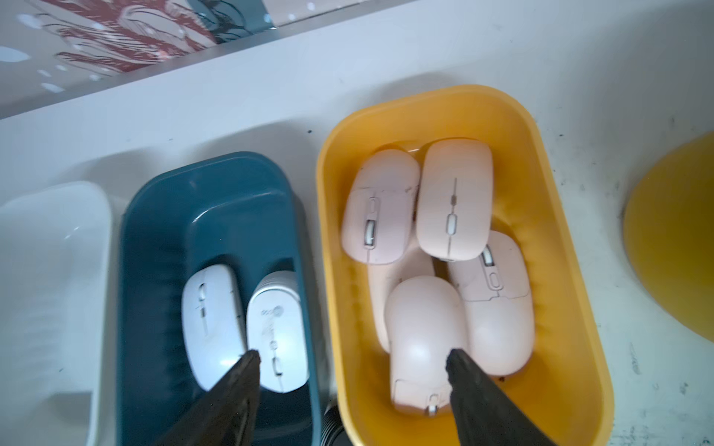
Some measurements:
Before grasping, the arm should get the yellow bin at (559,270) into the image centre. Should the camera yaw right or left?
right
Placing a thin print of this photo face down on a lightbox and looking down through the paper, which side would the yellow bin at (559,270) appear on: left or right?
left
